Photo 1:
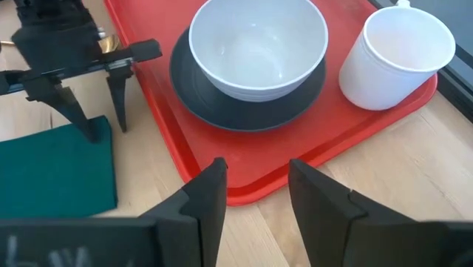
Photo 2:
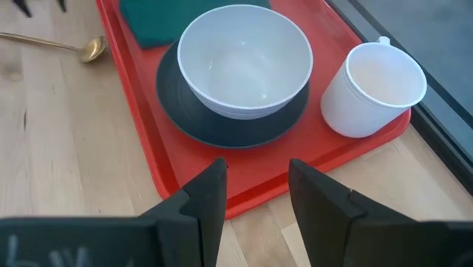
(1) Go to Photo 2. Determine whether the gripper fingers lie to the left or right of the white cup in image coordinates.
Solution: left
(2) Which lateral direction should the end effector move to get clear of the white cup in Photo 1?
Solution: left
